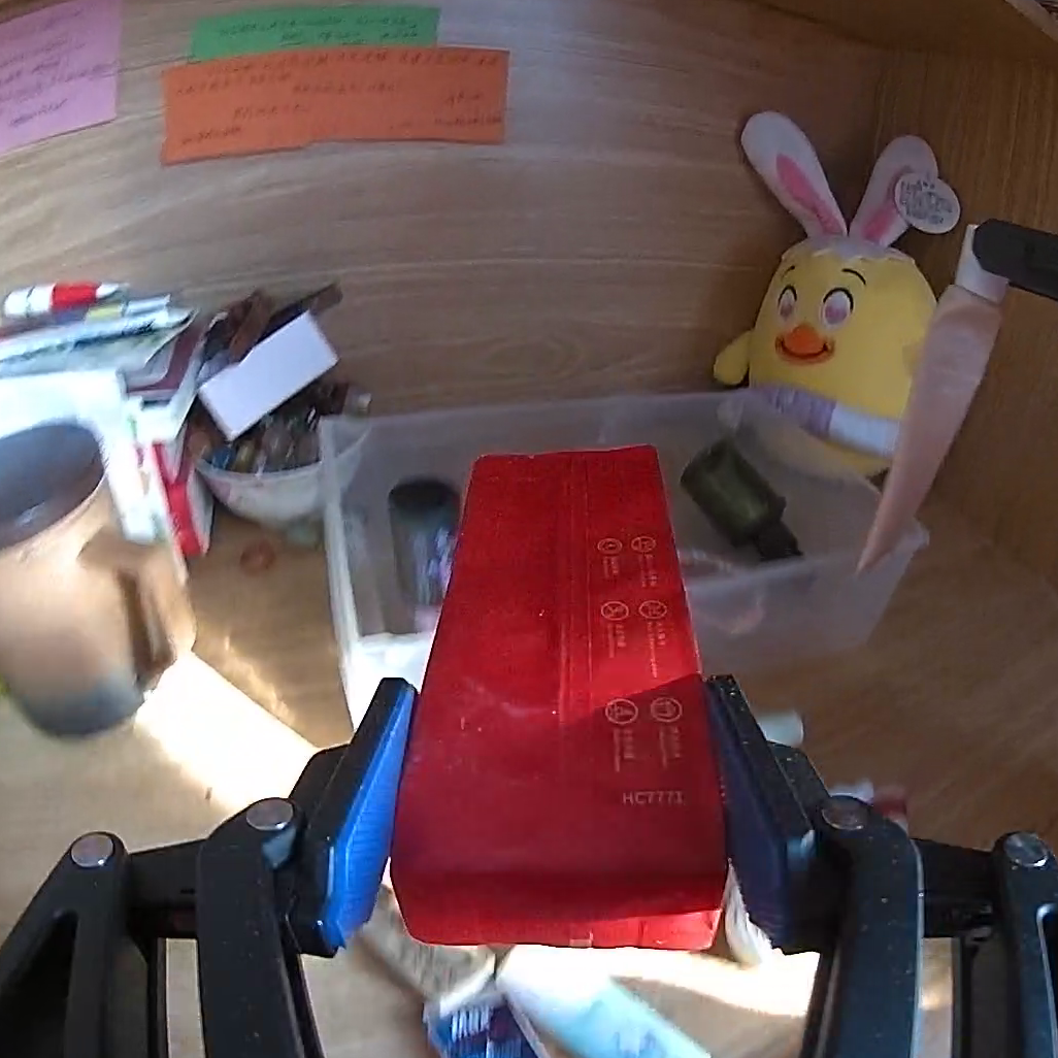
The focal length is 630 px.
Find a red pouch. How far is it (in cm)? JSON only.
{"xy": [557, 789], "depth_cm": 9.7}
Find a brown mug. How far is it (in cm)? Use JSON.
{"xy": [75, 612], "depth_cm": 18.5}
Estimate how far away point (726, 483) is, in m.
0.35
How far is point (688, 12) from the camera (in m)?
0.32
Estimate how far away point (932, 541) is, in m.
0.40
